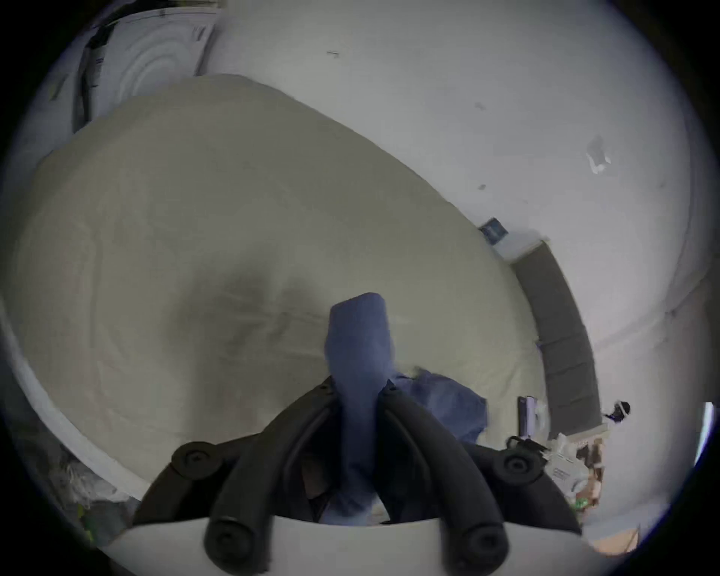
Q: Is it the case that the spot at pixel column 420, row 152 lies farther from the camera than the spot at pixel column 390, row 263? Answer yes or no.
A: yes
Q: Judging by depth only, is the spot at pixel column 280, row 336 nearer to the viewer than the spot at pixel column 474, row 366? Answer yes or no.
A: yes
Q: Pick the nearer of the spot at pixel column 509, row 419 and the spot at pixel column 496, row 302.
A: the spot at pixel column 509, row 419
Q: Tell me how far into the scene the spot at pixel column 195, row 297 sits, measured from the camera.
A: around 8.0 inches
